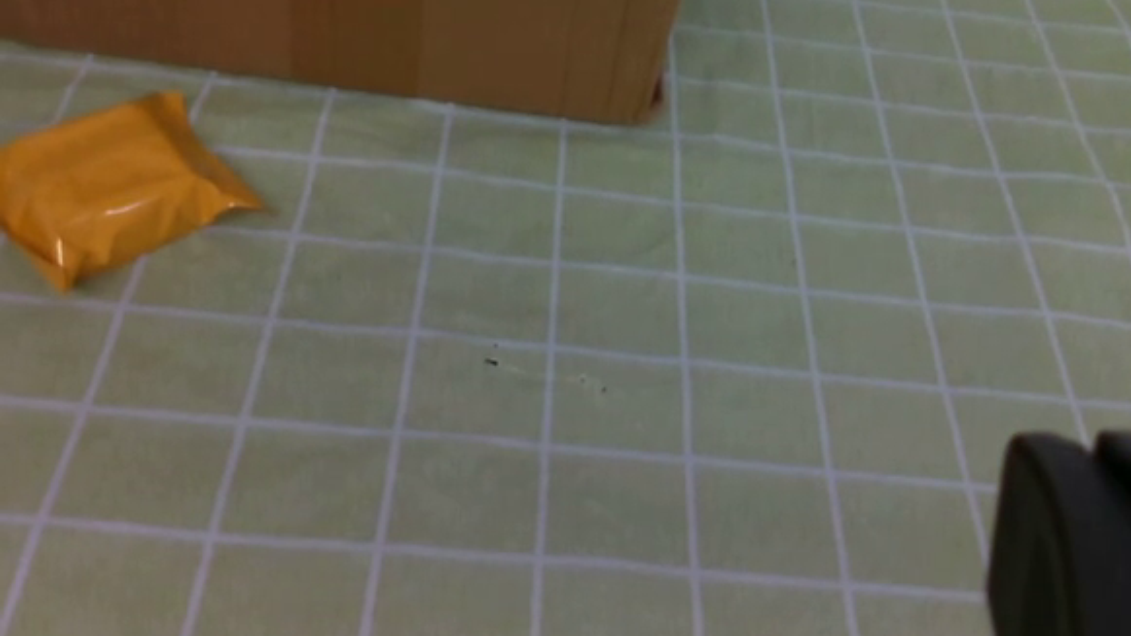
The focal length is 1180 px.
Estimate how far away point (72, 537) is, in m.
0.349
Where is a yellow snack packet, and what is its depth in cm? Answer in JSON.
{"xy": [106, 187], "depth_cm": 41.2}
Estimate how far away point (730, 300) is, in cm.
45.6
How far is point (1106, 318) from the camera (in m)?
0.482
